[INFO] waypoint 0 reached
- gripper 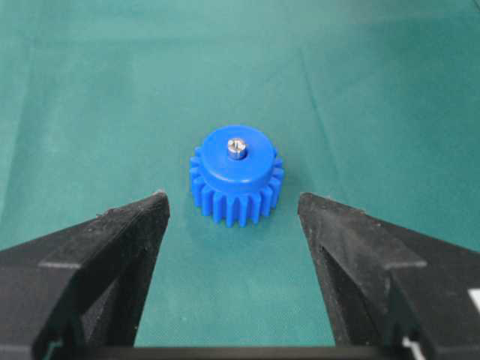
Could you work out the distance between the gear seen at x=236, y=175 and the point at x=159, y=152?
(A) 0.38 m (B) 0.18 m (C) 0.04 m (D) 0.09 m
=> D
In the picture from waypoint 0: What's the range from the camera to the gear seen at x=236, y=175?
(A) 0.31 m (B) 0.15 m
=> A
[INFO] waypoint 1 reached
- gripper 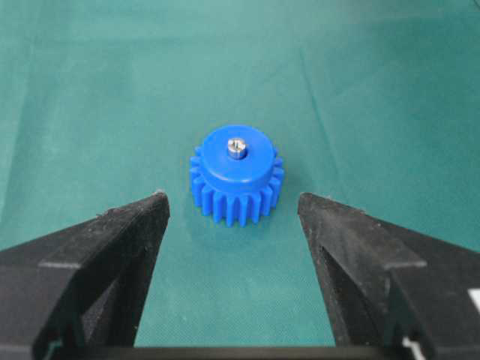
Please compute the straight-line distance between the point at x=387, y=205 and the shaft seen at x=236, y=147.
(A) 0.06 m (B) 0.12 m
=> B
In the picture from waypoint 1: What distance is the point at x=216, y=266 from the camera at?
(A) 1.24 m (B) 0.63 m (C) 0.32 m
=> C
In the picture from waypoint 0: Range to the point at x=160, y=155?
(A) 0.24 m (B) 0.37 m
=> B
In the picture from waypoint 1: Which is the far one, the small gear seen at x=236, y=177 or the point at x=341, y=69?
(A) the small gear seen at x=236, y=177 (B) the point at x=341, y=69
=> B
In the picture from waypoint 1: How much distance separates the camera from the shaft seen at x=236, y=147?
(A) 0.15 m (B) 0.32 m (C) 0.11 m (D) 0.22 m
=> B
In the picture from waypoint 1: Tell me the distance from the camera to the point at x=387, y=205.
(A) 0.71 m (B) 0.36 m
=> B
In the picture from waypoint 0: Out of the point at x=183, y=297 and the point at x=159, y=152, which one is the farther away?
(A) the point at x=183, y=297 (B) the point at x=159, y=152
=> B
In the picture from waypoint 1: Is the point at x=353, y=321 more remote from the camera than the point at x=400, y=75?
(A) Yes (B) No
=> B
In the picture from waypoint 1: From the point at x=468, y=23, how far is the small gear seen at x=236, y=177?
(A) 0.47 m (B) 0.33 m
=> B
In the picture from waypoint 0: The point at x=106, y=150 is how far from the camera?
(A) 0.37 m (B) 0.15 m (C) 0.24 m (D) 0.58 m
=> A
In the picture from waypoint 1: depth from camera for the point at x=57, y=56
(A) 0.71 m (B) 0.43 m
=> B
